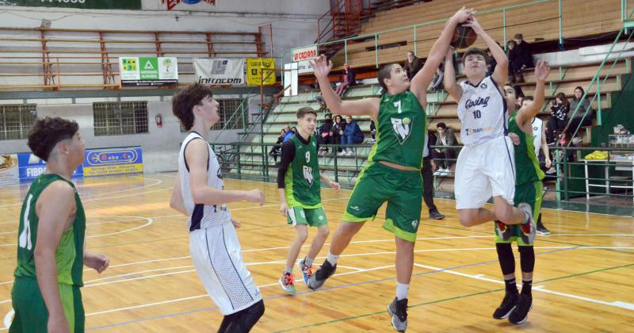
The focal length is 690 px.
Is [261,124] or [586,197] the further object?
[261,124]

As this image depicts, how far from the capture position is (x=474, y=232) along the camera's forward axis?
9.66 metres

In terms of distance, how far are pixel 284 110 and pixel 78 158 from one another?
21.2 meters

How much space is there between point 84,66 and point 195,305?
1945cm

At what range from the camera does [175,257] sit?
8758mm

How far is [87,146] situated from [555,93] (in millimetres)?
15733

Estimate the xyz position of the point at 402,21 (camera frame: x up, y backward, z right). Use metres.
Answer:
(4.88, -23.28, 2.88)

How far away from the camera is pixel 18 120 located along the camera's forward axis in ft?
75.8

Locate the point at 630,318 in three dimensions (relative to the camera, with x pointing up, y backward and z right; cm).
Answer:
(-113, -516, 233)

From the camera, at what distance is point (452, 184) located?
1540cm

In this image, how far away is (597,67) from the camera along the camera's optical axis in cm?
1489

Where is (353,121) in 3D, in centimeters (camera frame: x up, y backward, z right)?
(119, -1852, 96)

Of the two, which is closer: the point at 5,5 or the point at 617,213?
the point at 617,213

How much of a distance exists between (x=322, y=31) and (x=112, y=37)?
27.9ft

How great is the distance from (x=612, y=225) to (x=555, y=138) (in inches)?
151

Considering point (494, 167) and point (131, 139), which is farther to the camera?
point (131, 139)

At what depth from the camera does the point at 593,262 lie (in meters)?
7.35

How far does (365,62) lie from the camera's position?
885 inches

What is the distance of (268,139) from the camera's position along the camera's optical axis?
77.8 ft

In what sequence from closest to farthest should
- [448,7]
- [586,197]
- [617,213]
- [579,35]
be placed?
[617,213] → [586,197] → [579,35] → [448,7]

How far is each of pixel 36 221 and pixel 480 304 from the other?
394cm

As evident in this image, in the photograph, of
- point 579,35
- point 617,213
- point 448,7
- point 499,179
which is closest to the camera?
point 499,179

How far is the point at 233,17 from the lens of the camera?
87.8 ft
